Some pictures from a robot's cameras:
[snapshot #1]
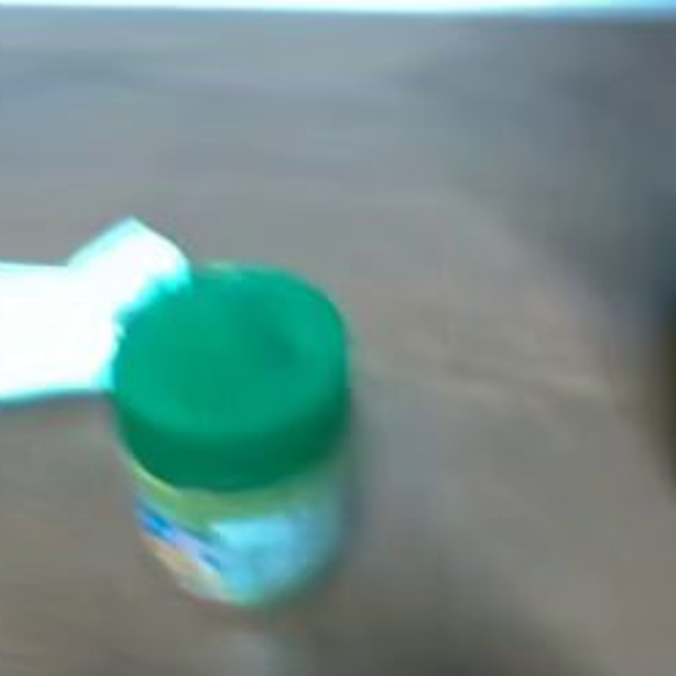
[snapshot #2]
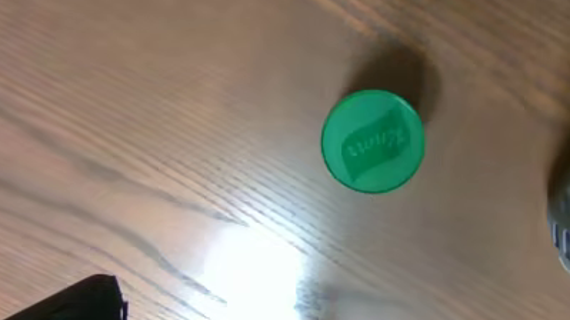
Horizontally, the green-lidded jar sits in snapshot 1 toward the left.
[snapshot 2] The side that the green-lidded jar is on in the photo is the right.
